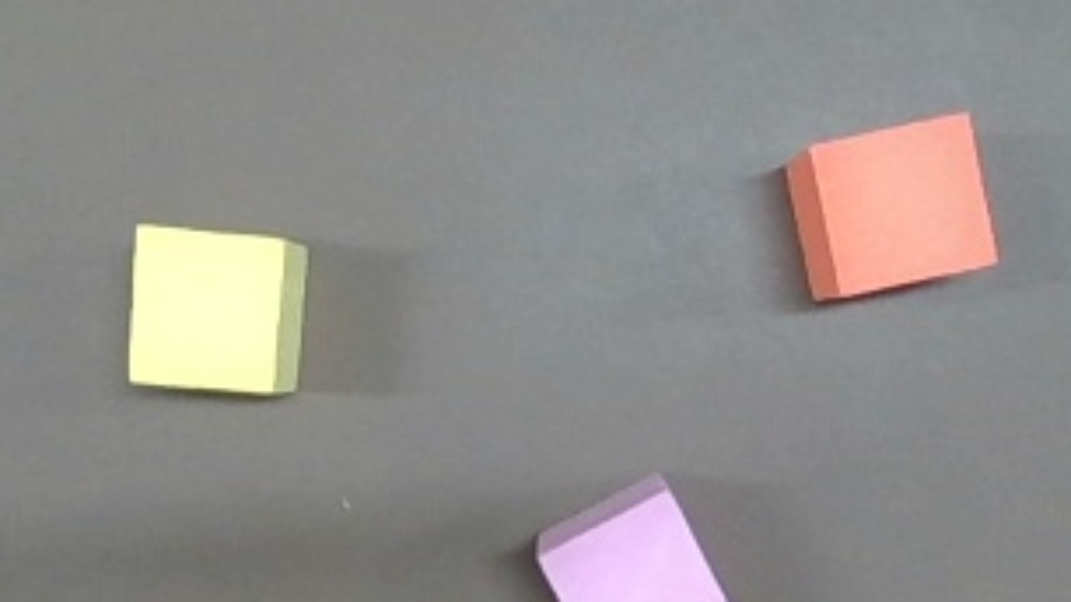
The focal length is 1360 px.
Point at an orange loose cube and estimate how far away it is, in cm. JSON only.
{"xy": [894, 211], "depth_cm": 51.4}
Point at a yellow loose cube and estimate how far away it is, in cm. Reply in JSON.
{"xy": [215, 306], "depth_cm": 53.1}
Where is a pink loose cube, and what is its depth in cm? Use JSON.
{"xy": [638, 579], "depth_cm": 53.7}
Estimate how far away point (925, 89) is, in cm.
56.6
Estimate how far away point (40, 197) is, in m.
0.588
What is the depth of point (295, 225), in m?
0.585
